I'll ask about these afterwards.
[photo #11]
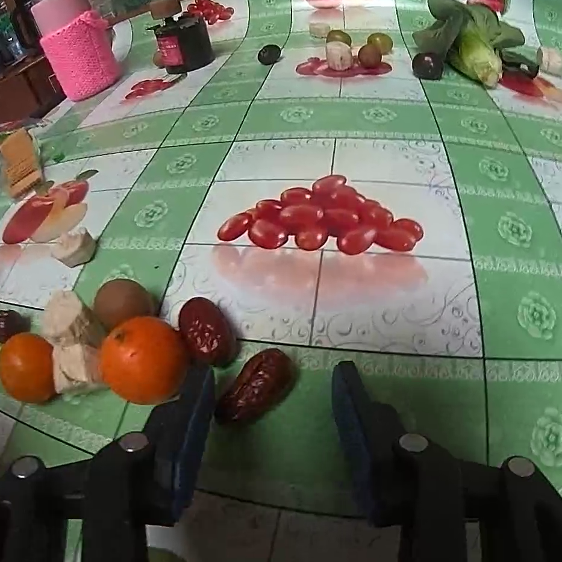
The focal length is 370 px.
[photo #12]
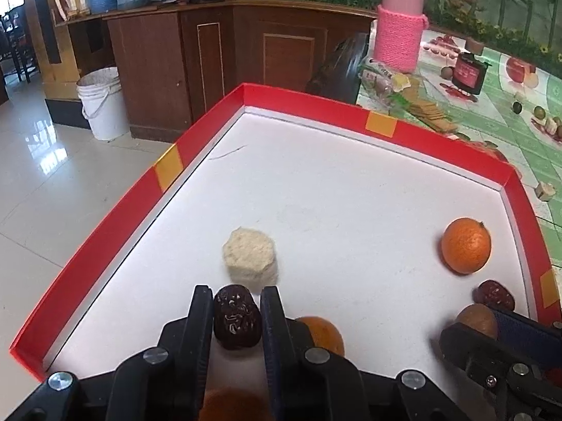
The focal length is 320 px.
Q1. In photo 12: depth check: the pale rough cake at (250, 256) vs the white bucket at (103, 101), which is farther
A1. the white bucket

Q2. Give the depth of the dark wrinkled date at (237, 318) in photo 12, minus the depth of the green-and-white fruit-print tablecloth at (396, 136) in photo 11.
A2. -0.098 meters

